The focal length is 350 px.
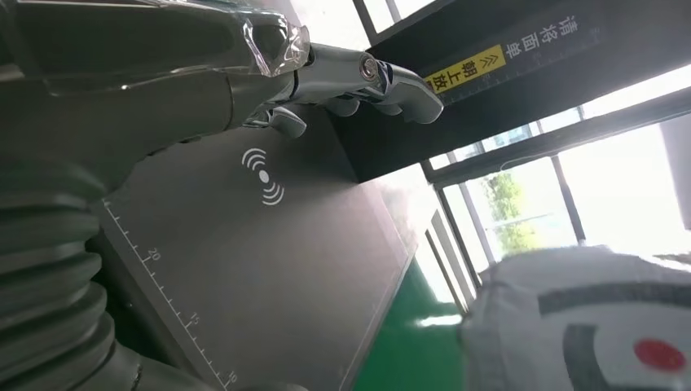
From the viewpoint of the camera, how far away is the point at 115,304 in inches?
6.71

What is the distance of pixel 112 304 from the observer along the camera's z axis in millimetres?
171

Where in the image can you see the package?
(587, 327)
